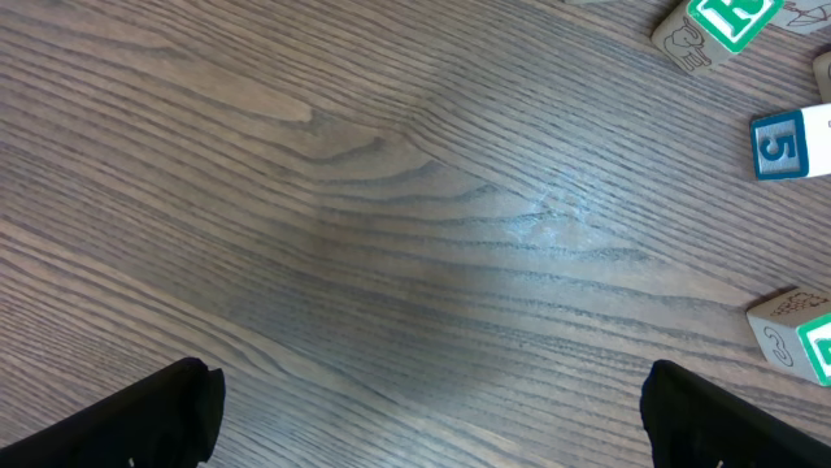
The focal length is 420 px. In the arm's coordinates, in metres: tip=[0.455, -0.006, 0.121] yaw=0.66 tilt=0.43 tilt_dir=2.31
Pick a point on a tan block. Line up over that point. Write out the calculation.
Tan block: pixel (792, 20)
Going straight down, the gripper lands at: (423, 293)
Offset right in the image ≈ 0.173 m
Offset up in the image ≈ 0.133 m
Image right, in the arm's axes = (cos(yaw), sin(yaw)) = (cos(0.66), sin(0.66)) = (0.790, 0.613)
Image up, in the arm's axes = (-sin(yaw), cos(yaw)) = (-0.613, 0.790)
Move = offset right × image right + offset up × image up = 0.173 × (0.790, 0.613) + 0.133 × (-0.613, 0.790) = (0.055, 0.211) m
Goal = tip + move = (0.455, -0.006) + (0.055, 0.211) = (0.510, 0.205) m
Distance to move = √(0.055² + 0.211²) = 0.218 m
Lined up before moving (within 0.02 m)? 0.218 ≥ 0.02, so no
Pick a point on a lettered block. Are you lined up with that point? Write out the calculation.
Lettered block: pixel (788, 135)
Going straight down, the gripper lands at: (423, 293)
Offset right in the image ≈ 0.161 m
Offset up in the image ≈ 0.077 m
Image right, in the arm's axes = (cos(yaw), sin(yaw)) = (cos(0.66), sin(0.66)) = (0.790, 0.613)
Image up, in the arm's axes = (-sin(yaw), cos(yaw)) = (-0.613, 0.790)
Move = offset right × image right + offset up × image up = 0.161 × (0.790, 0.613) + 0.077 × (-0.613, 0.790) = (0.080, 0.160) m
Goal = tip + move = (0.455, -0.006) + (0.080, 0.160) = (0.535, 0.154) m
Distance to move = √(0.080² + 0.160²) = 0.179 m
Lined up (within 0.02 m)? 0.179 ≥ 0.02, so no
